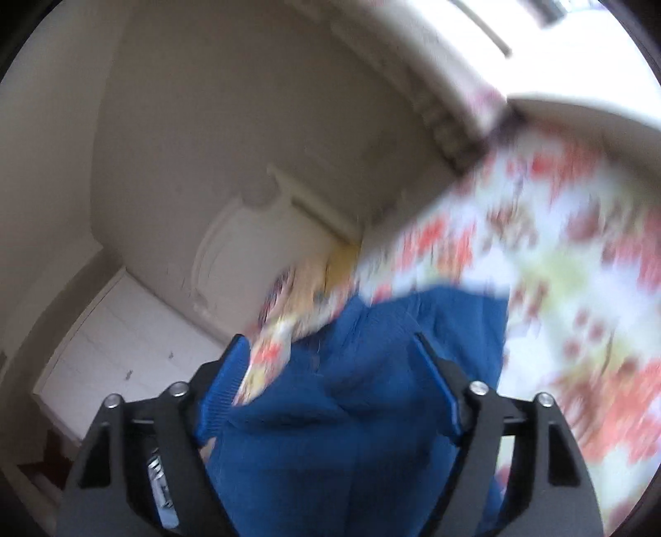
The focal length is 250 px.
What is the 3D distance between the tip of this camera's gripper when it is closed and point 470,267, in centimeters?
20.9

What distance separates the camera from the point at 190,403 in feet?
0.215

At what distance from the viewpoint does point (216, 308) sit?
1.942 m

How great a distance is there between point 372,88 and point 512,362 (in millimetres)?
1077

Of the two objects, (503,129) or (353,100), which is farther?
(353,100)

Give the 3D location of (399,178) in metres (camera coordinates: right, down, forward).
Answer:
(0.314, -0.422, 1.065)

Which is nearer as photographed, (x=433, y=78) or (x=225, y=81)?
(x=433, y=78)

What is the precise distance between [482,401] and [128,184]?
2.167m

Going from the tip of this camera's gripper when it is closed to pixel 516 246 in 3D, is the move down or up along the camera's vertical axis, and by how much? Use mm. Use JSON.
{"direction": "up", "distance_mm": 63}

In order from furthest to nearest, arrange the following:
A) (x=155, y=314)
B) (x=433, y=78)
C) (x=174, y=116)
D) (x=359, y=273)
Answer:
(x=155, y=314), (x=174, y=116), (x=359, y=273), (x=433, y=78)

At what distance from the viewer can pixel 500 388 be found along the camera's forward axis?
0.146m

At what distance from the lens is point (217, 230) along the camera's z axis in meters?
1.430

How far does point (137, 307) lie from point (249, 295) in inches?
53.83

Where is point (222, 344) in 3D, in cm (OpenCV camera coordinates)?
(-109.7, 73.9, 237.0)

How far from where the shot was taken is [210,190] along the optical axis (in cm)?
130.3

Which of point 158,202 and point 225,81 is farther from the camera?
point 158,202

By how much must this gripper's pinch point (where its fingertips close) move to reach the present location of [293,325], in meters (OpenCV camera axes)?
(-0.099, 0.109, 0.552)

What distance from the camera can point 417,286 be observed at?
328 millimetres

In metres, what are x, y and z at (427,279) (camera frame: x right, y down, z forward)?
(0.129, 0.010, 0.319)

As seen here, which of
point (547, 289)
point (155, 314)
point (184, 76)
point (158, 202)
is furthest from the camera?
point (155, 314)

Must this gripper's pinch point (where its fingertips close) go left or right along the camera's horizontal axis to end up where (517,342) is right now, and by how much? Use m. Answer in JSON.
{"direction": "right", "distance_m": 0.149}

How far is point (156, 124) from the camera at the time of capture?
1070 millimetres

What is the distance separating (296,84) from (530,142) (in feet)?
3.231

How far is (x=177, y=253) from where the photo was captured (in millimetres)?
1687

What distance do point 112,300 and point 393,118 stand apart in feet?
8.953

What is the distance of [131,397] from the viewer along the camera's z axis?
1.503 metres

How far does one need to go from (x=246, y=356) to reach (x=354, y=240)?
116.1 cm
